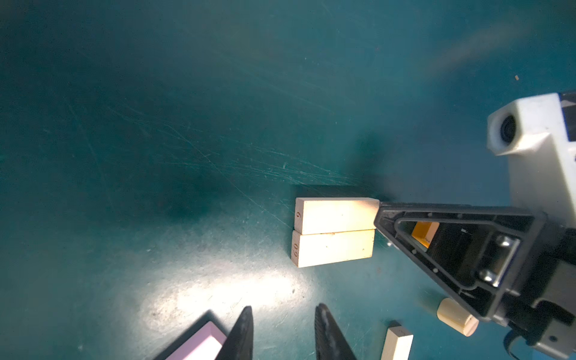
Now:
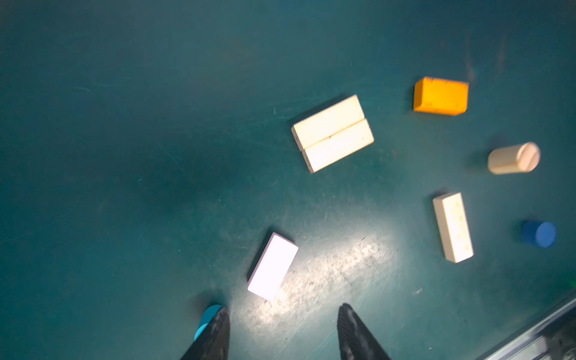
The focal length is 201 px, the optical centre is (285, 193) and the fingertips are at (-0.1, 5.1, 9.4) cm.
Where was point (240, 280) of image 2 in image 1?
out of view
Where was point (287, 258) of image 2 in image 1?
out of view
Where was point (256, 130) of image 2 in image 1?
[251, 177]
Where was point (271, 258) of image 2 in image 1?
out of view
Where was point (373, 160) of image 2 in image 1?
[357, 274]
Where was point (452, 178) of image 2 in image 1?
[410, 311]
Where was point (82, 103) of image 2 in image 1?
out of view
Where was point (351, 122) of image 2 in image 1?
[360, 228]
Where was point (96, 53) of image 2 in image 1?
out of view
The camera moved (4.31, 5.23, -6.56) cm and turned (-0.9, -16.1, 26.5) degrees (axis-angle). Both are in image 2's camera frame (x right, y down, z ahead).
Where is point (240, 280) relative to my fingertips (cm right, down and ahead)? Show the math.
Match in image 1: out of view, so can't triangulate
Depth ~ 21.8 cm
Right of the camera ~ -4.9 cm
Down from the camera ~ 8.7 cm
Offset = (right, down, depth) - fingertips = (-4.9, 8.7, 21.8) - (-0.1, 5.1, 9.4) = (-4.8, 3.6, 12.4) cm
If I closed now, would that point be between the fingertips? no
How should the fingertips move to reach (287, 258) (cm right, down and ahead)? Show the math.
Match in image 1: out of view, so can't triangulate
Depth ~ 20.9 cm
Right of the camera ~ 0.3 cm
Down from the camera ~ 6.2 cm
Offset = (right, down, depth) - fingertips = (0.3, 6.2, 20.9) - (-0.1, 5.1, 9.4) = (0.4, 1.1, 11.5) cm
If I closed now, would that point be between the fingertips? no
